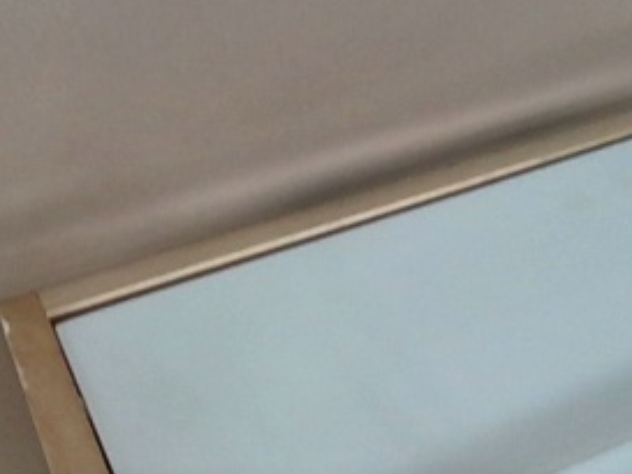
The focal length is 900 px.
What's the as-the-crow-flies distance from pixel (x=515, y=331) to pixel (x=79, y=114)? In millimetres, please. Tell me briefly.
The direct distance between pixel (x=515, y=331) and pixel (x=79, y=114) works out to 128 millimetres.
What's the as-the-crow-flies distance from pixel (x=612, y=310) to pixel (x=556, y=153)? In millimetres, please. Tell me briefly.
The direct distance between pixel (x=612, y=310) and pixel (x=556, y=153) works out to 70 millimetres.
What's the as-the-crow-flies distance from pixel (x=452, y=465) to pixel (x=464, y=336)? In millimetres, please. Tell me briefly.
The direct distance between pixel (x=452, y=465) and pixel (x=464, y=336) works out to 43 millimetres.
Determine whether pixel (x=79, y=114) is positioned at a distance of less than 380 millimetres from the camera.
Yep
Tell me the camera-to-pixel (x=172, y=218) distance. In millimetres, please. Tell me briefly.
From the viewpoint of this photo, pixel (x=172, y=218) is 253 millimetres away.
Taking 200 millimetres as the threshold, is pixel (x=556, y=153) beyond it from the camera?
Yep
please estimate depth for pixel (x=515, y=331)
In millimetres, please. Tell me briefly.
In this image, the depth of pixel (x=515, y=331) is roughly 248 millimetres.
